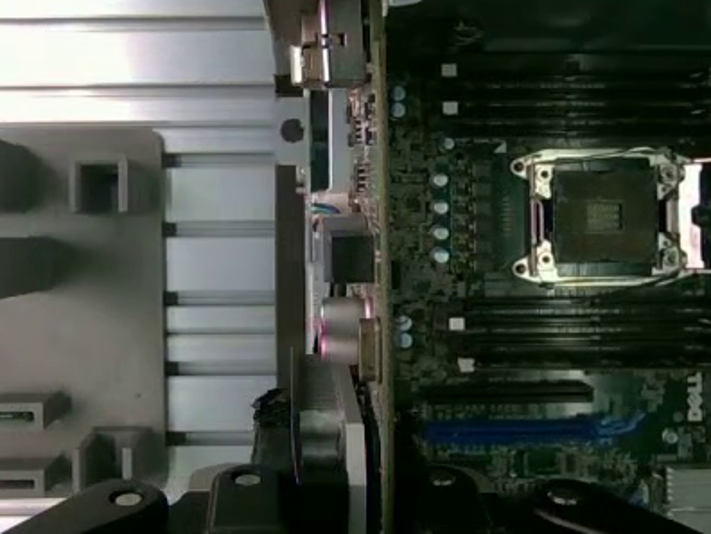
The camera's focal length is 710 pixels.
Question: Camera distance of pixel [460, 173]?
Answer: 39.2cm

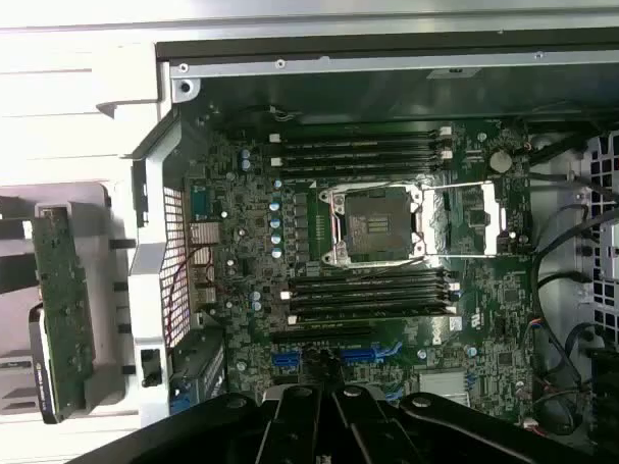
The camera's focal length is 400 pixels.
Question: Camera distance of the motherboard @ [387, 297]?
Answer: 36.2cm

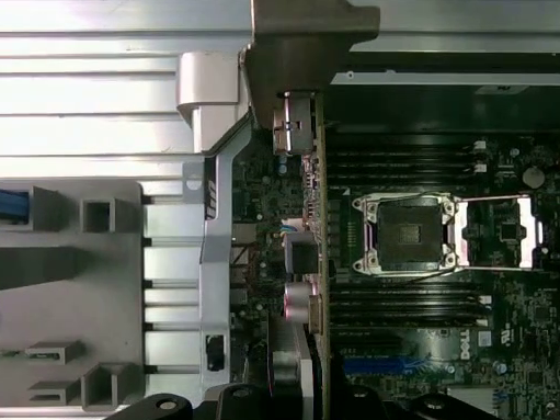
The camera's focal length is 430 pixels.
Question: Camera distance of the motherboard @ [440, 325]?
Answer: 38.2cm

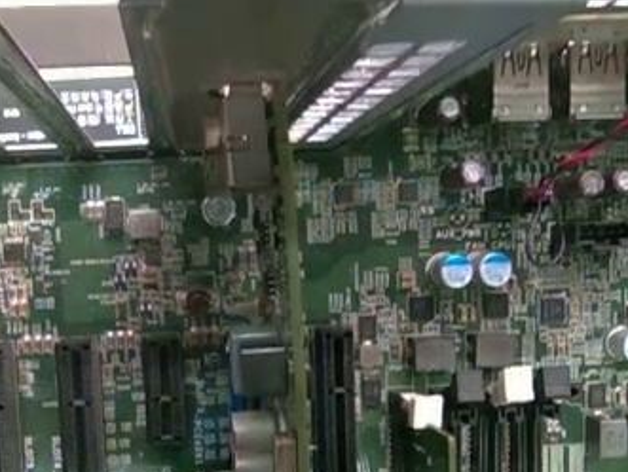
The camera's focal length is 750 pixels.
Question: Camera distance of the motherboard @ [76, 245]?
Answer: 17.6cm

